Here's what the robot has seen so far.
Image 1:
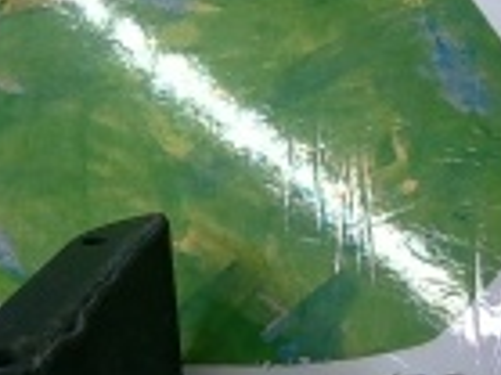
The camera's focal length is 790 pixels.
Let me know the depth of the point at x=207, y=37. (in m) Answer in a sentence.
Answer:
The photo places the point at x=207, y=37 at a depth of 0.104 m.
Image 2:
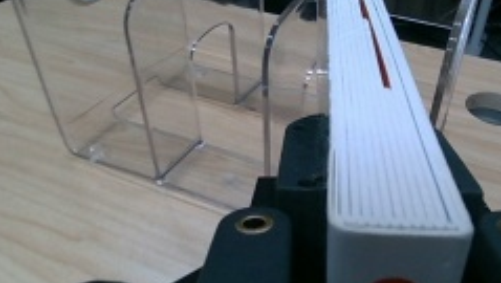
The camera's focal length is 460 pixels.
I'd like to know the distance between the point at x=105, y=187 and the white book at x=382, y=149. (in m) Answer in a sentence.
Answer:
The 3D distance between the point at x=105, y=187 and the white book at x=382, y=149 comes to 0.274 m.
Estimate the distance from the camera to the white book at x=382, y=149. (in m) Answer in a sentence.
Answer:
From where the picture was taken, the white book at x=382, y=149 is about 0.071 m away.
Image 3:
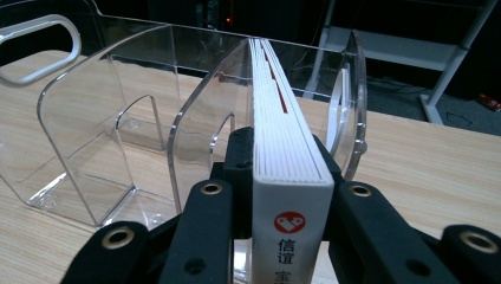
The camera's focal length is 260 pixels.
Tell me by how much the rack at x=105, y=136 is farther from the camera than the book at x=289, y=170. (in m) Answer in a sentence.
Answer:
Measured from the camera, the rack at x=105, y=136 sits behind the book at x=289, y=170 by 0.127 m.
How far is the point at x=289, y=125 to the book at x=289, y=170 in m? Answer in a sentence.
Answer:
The direct distance between the point at x=289, y=125 and the book at x=289, y=170 works out to 0.023 m.
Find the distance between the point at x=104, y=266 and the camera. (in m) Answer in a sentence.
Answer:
Along the camera's viewing axis, the point at x=104, y=266 is 0.051 m out.
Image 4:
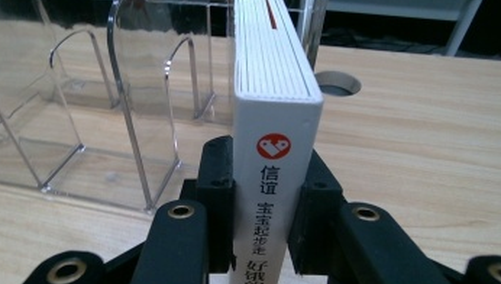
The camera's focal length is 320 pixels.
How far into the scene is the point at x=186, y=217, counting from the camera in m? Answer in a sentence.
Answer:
The camera sees the point at x=186, y=217 at a depth of 0.068 m.
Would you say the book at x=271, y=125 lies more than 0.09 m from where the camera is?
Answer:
no
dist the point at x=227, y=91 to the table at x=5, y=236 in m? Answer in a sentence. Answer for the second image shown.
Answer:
The vector from the point at x=227, y=91 to the table at x=5, y=236 has a length of 0.189 m.
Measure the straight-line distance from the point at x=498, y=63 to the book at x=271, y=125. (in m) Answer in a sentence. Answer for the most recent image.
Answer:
The estimated distance from the book at x=271, y=125 to the point at x=498, y=63 is 0.406 m.
